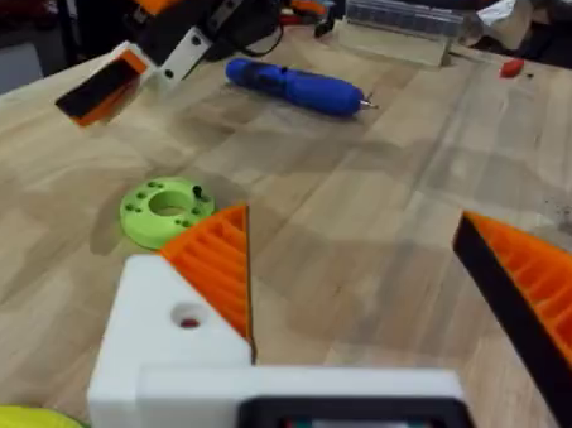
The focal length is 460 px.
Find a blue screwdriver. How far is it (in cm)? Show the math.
Location: (325, 94)
Opposite edges: (227, 70), (375, 107)
Span in pixels = sqrt((375 - 227)^2 + (107 - 70)^2) = 153 px
Actual span: about 22.2 cm
Depth = focal length * actual span / span in pixels = 460 * 22.2 / 153 = 66.7 cm
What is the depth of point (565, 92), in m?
0.736
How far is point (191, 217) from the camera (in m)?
0.415
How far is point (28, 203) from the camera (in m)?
0.454
